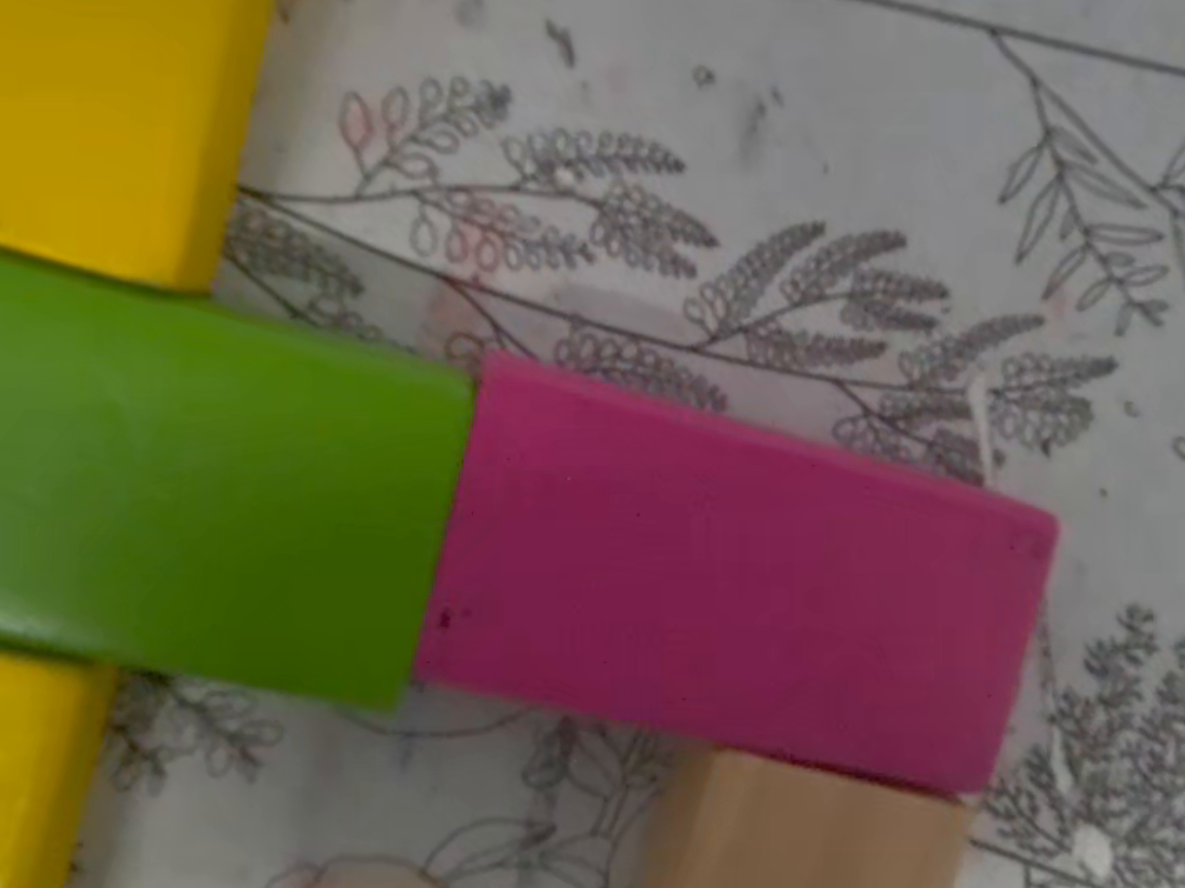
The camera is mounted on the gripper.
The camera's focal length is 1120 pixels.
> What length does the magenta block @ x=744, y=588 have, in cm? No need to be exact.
6 cm
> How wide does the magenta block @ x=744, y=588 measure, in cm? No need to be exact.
3 cm
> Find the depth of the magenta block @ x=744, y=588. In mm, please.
109 mm
